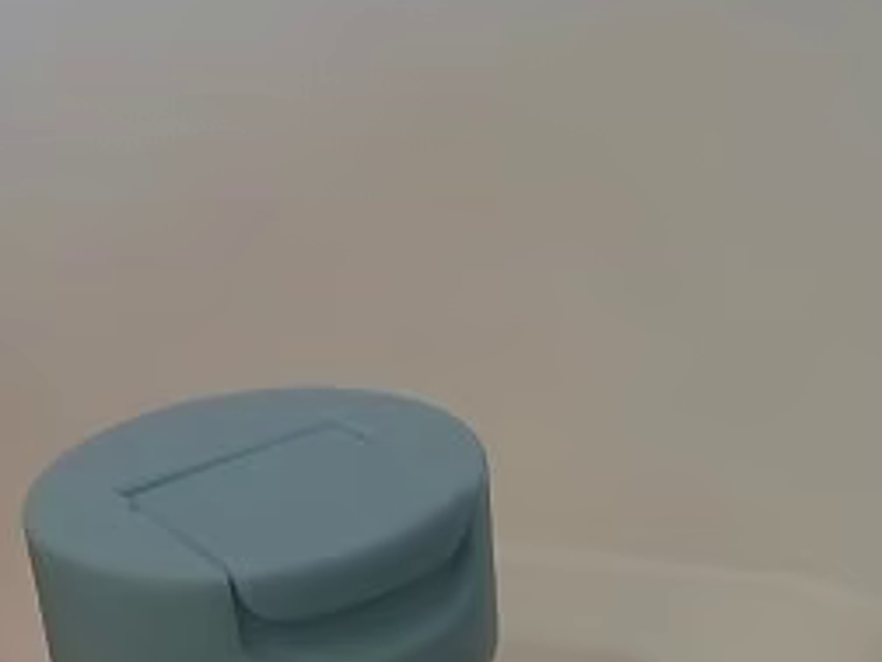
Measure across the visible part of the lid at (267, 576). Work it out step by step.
Actual span: about 4.4 cm
Endpoints: (39, 597), (492, 556)
Span in pixels = sqrt((492 - 39)^2 + (597 - 556)^2) = 455 px
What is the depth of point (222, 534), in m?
0.126
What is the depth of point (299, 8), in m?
0.421
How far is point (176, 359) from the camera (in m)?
0.482
